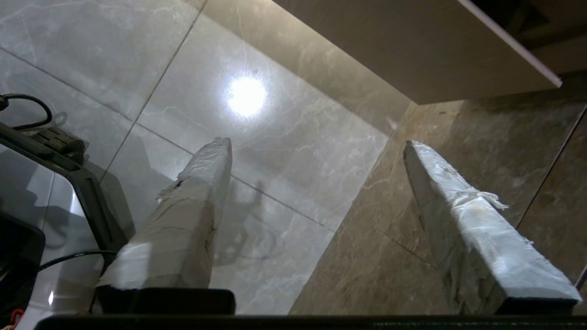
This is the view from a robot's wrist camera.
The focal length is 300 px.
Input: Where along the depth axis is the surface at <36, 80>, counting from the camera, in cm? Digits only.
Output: 62.2
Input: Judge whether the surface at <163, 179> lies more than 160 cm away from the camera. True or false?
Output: False
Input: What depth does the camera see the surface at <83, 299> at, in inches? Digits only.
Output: 19.0
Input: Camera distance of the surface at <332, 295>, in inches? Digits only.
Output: 26.3
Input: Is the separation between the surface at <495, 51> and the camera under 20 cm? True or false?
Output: False
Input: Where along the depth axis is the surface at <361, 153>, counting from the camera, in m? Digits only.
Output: 0.787
